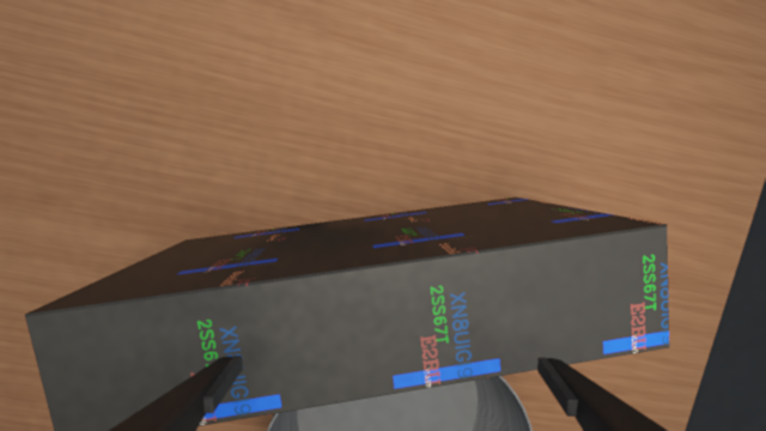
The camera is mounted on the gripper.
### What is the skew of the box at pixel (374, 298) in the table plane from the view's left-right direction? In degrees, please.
7 degrees

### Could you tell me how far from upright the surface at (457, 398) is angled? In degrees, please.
90 degrees

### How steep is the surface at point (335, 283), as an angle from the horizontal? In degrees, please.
0 degrees

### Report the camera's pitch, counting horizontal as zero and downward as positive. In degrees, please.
81 degrees

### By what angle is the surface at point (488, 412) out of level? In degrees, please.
72 degrees

